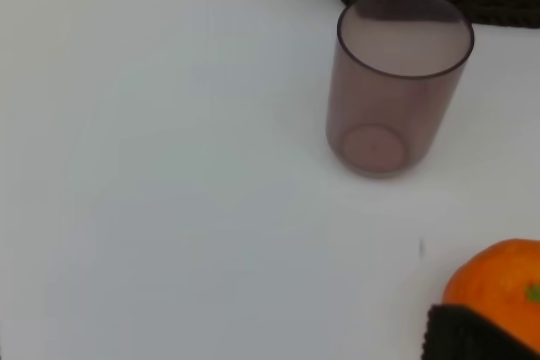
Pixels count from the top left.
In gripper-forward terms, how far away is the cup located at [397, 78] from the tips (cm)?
22.5 centimetres
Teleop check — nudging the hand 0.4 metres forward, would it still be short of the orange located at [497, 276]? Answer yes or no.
No
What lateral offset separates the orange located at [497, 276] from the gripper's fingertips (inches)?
5.6 inches to the right
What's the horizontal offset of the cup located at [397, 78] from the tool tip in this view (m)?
0.100 metres to the right
